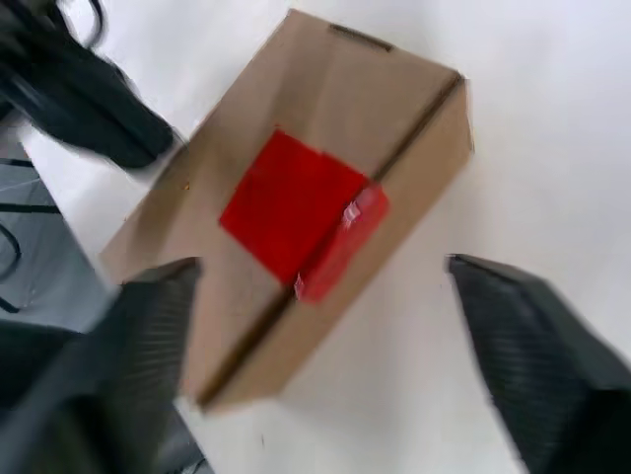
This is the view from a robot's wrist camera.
The surface at [299, 386] is at a depth of 178 mm.
The camera's distance to the surface at [388, 130] comes out to 133 mm.
The surface at [166, 136] has a depth from the camera of 132 mm.
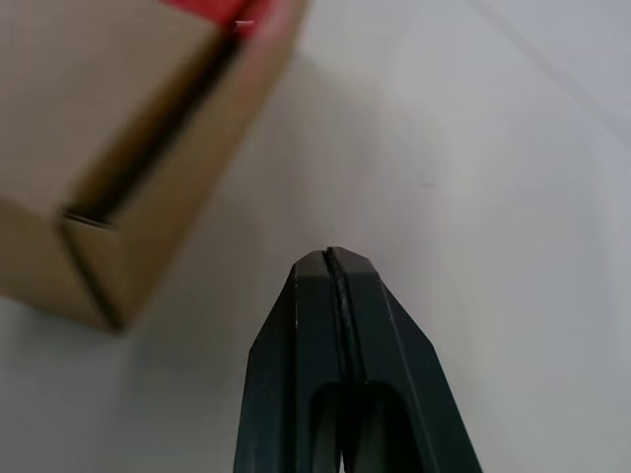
The surface at [54, 197] is at a depth of 62 mm.
The camera's distance to the surface at [106, 360] comes out to 97 mm.
The surface at [278, 321] has a depth from the camera of 66 mm.
